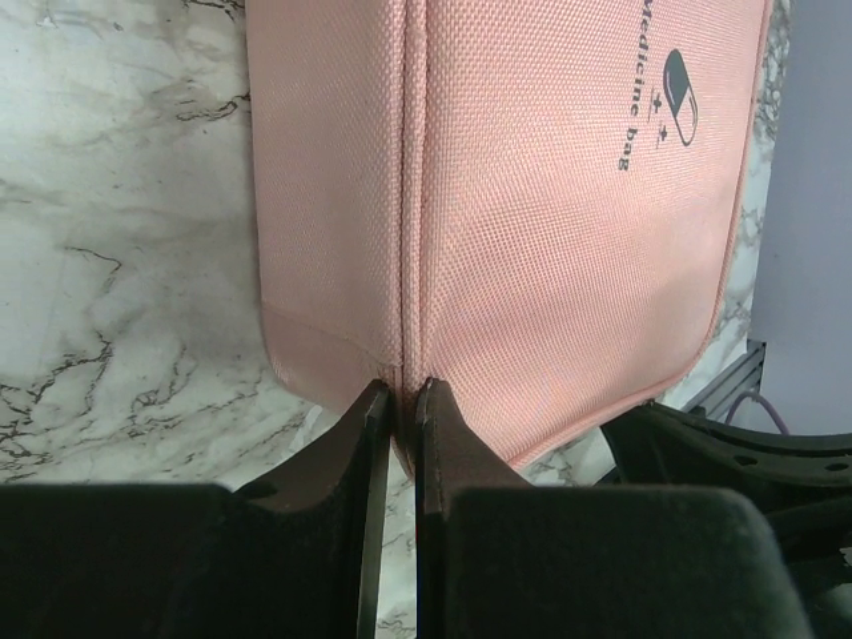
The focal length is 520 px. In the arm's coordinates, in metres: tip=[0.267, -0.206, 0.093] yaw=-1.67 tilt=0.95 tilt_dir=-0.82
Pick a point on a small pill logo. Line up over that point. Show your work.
Small pill logo: at (682, 100)
Where the gripper would land: (317, 357)
Gap right in the image: about 0.122 m
Gap up in the image: about 0.091 m
Image right, in the arm's axes = (cos(yaw), sin(yaw)) = (cos(-1.67), sin(-1.67)) = (-0.099, -0.995)
Image up, in the arm's axes = (-sin(yaw), cos(yaw)) = (0.995, -0.099)
Move = gap right * image right + gap up * image up = 0.122 * (-0.099, -0.995) + 0.091 * (0.995, -0.099) = (0.078, -0.130) m
Goal = tip + move = (0.267, -0.206) + (0.078, -0.130) = (0.345, -0.336) m
Distance to move = sqrt(0.078^2 + (-0.130)^2) = 0.152 m
Lined up already (within 0.02 m)? 0.152 >= 0.02, so no
